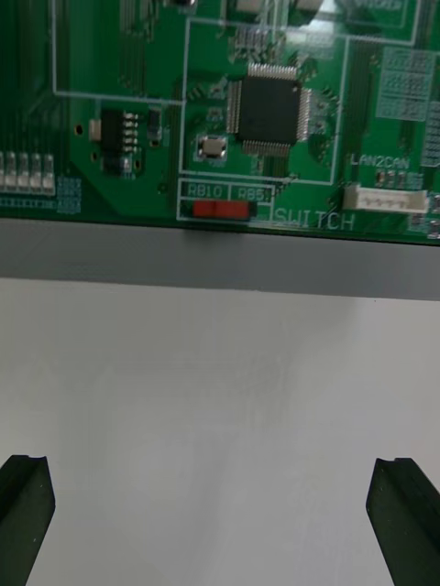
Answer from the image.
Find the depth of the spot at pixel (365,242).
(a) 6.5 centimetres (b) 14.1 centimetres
a
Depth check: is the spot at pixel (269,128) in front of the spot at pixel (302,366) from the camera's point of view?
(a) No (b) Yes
b
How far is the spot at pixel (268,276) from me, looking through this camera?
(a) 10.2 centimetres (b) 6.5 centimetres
b
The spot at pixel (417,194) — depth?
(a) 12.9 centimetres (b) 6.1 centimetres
b
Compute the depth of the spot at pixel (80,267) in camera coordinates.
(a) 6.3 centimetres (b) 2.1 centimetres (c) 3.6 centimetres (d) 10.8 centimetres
a
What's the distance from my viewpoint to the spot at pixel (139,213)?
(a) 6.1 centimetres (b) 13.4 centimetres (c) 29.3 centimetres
a
